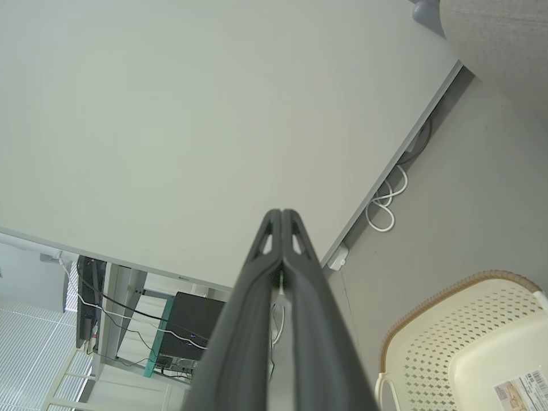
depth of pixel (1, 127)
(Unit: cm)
Approx. 65.6 cm.

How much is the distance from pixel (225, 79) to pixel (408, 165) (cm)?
Approx. 55.8 cm.

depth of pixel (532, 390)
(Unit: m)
Approx. 0.365 m.

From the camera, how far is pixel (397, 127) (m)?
Approx. 0.706 m.

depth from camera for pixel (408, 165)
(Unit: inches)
Approx. 31.5 in.

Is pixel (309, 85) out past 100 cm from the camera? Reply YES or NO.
NO.

